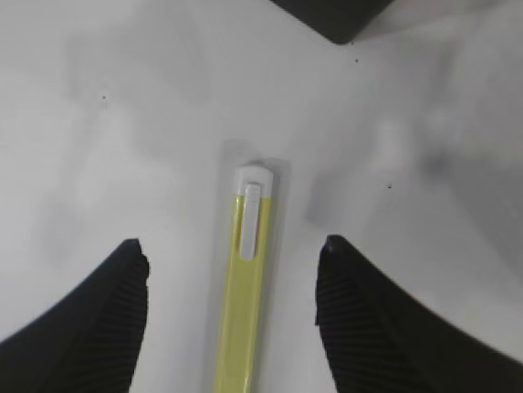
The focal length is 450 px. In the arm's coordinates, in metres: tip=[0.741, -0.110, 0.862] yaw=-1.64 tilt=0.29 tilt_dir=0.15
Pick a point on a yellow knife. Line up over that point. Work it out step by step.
Yellow knife: pixel (245, 319)
Where the gripper would land: (235, 200)
Error right in the picture ≈ 0.003 m
Error up in the picture ≈ -0.049 m
Picture right, in the arm's axes = (cos(yaw), sin(yaw)) = (cos(-1.64), sin(-1.64)) = (-0.069, -0.998)
Picture up, in the arm's axes = (-sin(yaw), cos(yaw)) = (0.998, -0.069)
Move = error right × picture right + error up × picture up = 0.003 × (-0.069, -0.998) + (-0.049) × (0.998, -0.069) = (-0.049, 0.000) m
New position = tip + move = (0.741, -0.110) + (-0.049, 0.000) = (0.692, -0.110) m
Distance to move = √((-0.049)² + 0.000²) = 0.049 m
Lined up to begin with (within 0.02 m)? 0.049 ≥ 0.02, so no
